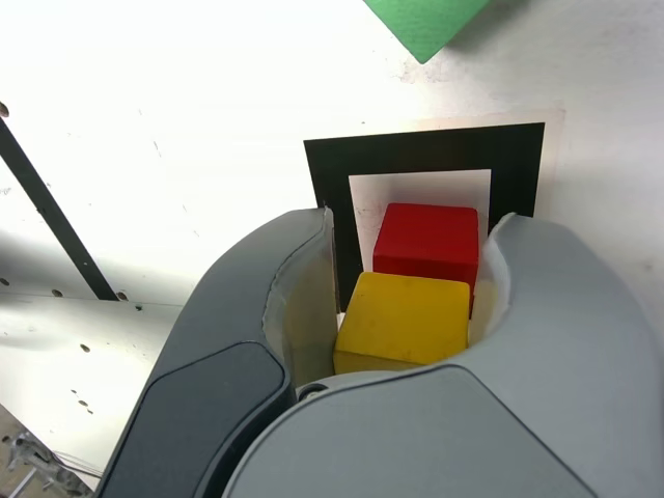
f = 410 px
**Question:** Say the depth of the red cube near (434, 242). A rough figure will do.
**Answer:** Looks like 6 inches.

